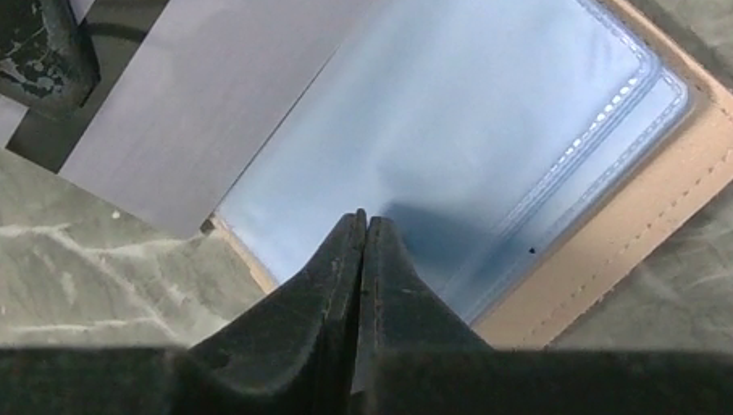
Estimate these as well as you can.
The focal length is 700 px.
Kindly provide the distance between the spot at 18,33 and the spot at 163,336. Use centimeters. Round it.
Best guess: 9 cm.
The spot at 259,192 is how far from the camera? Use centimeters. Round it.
Maybe 17 cm.
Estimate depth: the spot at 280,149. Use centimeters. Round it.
About 16 cm.
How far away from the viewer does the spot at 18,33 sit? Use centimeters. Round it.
That's 14 cm.
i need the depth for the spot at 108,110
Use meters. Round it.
The depth is 0.16 m.
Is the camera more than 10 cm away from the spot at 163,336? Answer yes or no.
yes
